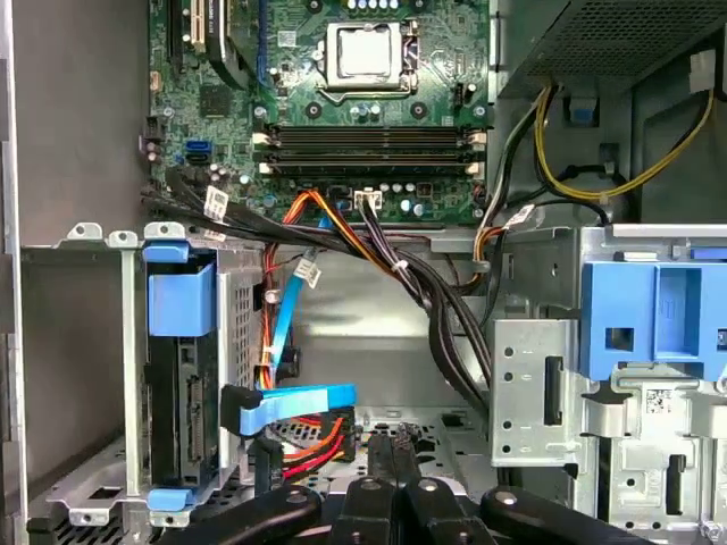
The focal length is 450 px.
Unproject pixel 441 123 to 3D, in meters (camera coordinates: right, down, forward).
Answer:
(0.057, -0.111, 0.322)

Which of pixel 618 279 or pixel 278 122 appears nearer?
pixel 618 279

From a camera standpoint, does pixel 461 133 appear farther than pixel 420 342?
No

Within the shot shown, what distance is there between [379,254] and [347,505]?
175 mm

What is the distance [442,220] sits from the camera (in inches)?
12.68

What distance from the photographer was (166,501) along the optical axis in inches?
7.45

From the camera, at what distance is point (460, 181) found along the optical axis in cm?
32.1

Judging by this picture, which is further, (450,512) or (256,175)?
(256,175)

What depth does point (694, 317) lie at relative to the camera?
0.594 feet

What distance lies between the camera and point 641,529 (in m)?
0.19

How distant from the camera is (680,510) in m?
0.19

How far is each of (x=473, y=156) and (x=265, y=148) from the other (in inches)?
5.79

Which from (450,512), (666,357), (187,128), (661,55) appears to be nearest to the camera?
(450,512)

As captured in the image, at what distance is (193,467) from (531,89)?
0.31 m

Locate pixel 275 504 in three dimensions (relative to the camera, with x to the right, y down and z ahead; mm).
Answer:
(-20, 51, 101)

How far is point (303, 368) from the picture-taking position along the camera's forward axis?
0.34 metres

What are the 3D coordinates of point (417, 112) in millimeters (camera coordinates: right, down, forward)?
(40, -119, 322)

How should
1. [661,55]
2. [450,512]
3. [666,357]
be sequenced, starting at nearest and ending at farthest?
[450,512] → [666,357] → [661,55]

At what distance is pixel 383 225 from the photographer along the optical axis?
1.053 ft

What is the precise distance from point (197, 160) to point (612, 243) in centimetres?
26.8

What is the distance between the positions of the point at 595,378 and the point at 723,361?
0.165 ft

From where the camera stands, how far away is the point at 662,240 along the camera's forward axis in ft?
0.63
